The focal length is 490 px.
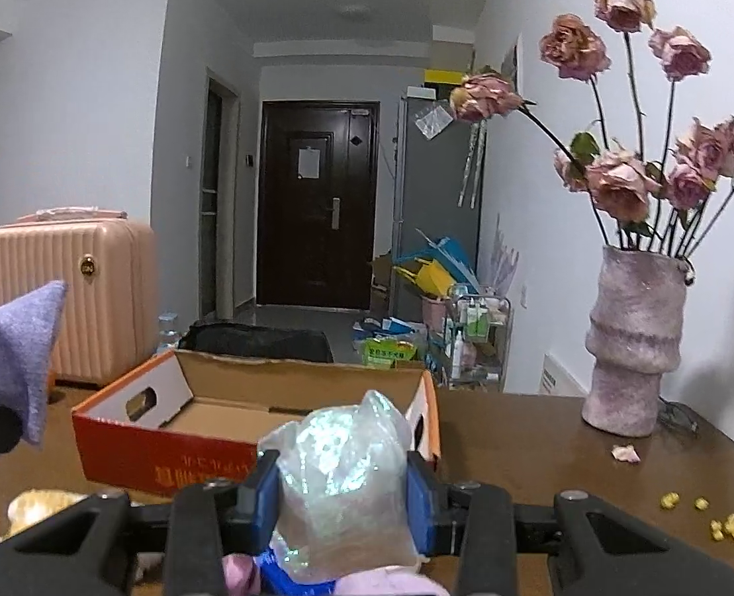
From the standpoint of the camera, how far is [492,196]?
277.6 cm

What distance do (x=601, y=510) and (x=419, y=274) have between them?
2791 mm

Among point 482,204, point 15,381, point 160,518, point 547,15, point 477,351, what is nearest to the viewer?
point 160,518

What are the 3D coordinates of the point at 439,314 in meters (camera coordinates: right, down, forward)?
(0.399, 0.088, 2.692)

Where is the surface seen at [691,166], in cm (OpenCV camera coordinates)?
(34.9, -15.0, 43.4)

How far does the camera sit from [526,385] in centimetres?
181.7

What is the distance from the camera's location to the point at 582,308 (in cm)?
133.0

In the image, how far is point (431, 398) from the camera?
0.50 metres

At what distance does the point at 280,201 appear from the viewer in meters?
4.92

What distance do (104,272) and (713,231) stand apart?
3.057 ft

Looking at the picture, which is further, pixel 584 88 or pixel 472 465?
pixel 584 88

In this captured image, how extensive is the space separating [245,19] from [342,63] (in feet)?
3.75

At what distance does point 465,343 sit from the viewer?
2178 millimetres

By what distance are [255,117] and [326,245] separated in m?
1.51

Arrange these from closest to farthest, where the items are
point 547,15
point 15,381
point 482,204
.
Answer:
point 15,381
point 547,15
point 482,204

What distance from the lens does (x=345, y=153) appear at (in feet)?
15.82

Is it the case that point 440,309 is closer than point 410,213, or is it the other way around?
point 440,309

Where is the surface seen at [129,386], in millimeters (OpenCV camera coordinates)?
(-258, 93, 486)

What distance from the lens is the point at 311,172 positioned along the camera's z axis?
4868 millimetres

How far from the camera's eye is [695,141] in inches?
16.61

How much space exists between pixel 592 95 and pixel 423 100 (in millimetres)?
1923

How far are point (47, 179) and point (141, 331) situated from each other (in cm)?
281.8

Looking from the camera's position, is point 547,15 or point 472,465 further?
point 547,15
